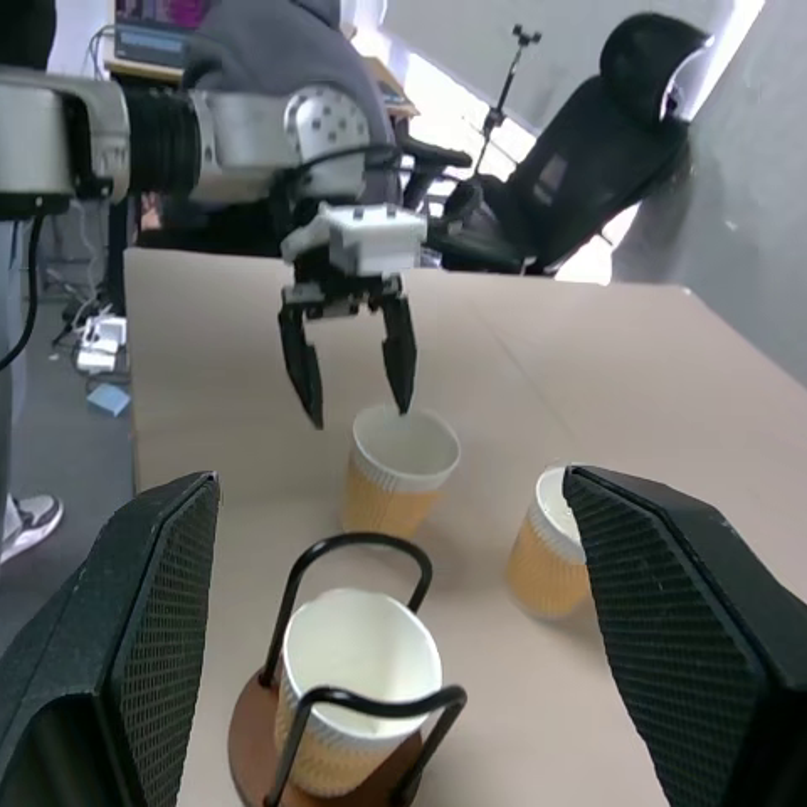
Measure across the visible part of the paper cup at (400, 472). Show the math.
Actual span ≈ 6.1 cm
Opposite edges: (349, 466), (446, 479)
Span in the image = √((446 − 349)² + (479 − 466)²) = 98 px
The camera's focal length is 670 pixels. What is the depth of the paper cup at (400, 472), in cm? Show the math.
Distance from the camera = focal length × actual span ÷ span in the image = 670 × 6.1 ÷ 98 = 41.7 cm
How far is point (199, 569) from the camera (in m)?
0.092
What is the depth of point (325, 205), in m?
0.411
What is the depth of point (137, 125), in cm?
37.3
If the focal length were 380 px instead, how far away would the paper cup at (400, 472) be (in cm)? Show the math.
Distance from the camera = focal length × actual span ÷ span in the image = 380 × 6.1 ÷ 98 = 23.7 cm
